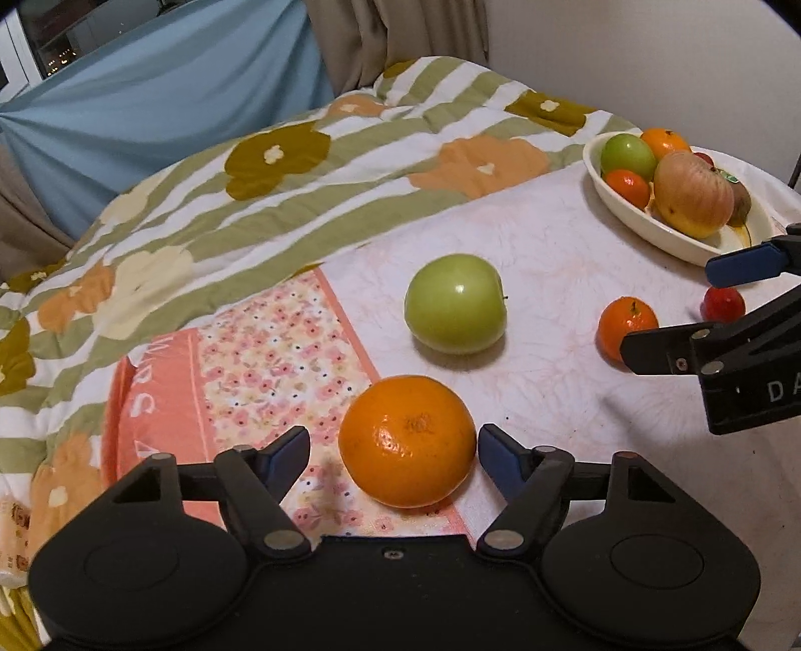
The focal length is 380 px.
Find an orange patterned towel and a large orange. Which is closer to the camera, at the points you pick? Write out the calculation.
Orange patterned towel: pixel (261, 370), depth ≈ 23.3 cm
Large orange: pixel (408, 441), depth ≈ 13.9 cm
Compare the depths: 13.9 < 23.3
Closer to the camera: large orange
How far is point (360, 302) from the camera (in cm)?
25.0
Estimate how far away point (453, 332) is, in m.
0.184
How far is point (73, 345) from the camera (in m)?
0.578
